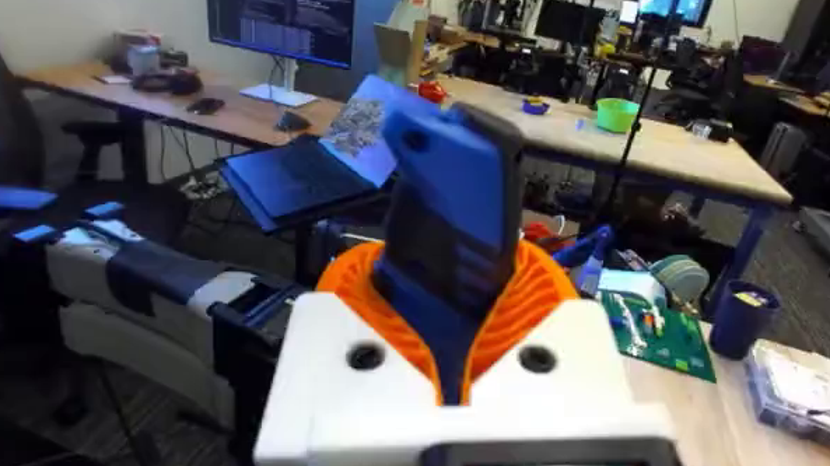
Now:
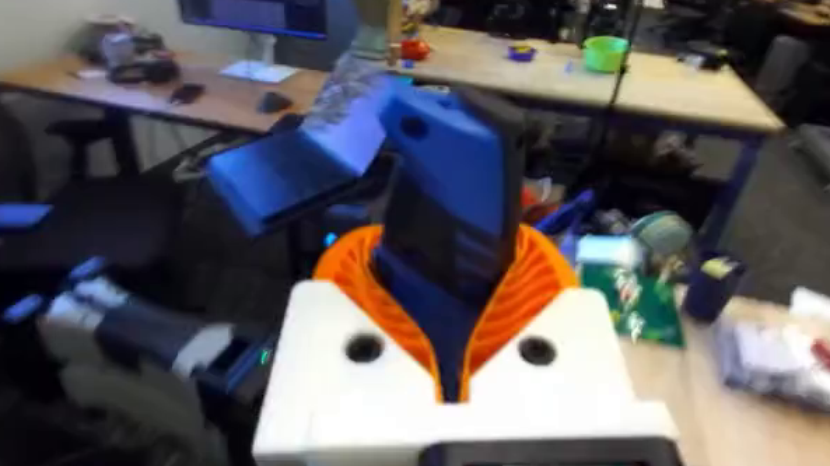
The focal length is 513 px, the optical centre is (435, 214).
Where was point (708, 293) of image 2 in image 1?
[740, 323]
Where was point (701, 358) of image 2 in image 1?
[733, 391]
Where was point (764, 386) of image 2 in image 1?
[803, 425]
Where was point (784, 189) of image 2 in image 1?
[788, 267]
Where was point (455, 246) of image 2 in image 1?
moved
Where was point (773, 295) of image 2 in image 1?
hidden
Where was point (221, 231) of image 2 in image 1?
[219, 254]
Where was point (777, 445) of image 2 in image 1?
out of view
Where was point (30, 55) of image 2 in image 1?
[57, 57]
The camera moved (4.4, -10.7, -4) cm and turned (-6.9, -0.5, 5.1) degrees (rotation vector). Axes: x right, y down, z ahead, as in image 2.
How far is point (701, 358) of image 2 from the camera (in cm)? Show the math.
Match in image 1: (733, 391)
Lens distortion: small
With the camera's turn undone = (733, 391) rotated by (6.9, 0.5, -5.1) degrees = (741, 299)
Parallax in y = 299 - 358 = -59 px
Pixels from centre = 299 - 214 = 85 px
Depth = (focal length × move down - pixels from centre × move ahead) / parallax = (513 × (-10.7) - 85 × (-4)) / (-59) = (-5489.1 - (-340)) / (-59) = -5149.1 / (-59) = 87.3 cm
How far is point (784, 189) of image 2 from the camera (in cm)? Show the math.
Match in image 1: (788, 267)
Lens distortion: small
With the camera's turn undone = (788, 267) rotated by (6.9, 0.5, -5.1) degrees = (795, 173)
Parallax in y = 173 - 189 = -16 px
Pixels from centre = 173 - 214 = -41 px
Depth = (focal length × move down - pixels from centre × move ahead) / parallax = (513 × (-10.7) - (-41) × (-4)) / (-16) = (-5489.1 - 164) / (-16) = -5653.1 / (-16) = 353.3 cm
